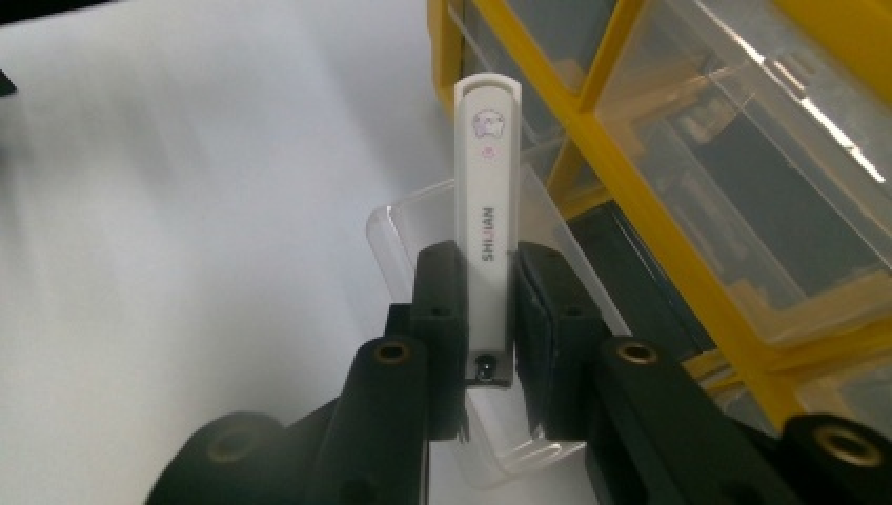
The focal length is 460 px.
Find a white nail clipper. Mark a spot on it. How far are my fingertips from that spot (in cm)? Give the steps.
Where the fingertips would meet: at (481, 278), depth ≈ 11.2 cm
White nail clipper: at (487, 91), depth ≈ 8.3 cm
Forward = object depth − fingertip depth = 8.3 − 11.2 = -2.9 cm
Right of the fingertips ≈ -0.1 cm
Down from the fingertips ≈ -3.6 cm
Straight-line distance = √(forward² + right² + down²) = √((-2.9)² + (-0.1)² + (-3.6)²) = 4.6 cm
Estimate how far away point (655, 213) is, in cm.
17.8
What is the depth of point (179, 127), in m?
0.338
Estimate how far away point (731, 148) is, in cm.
14.3
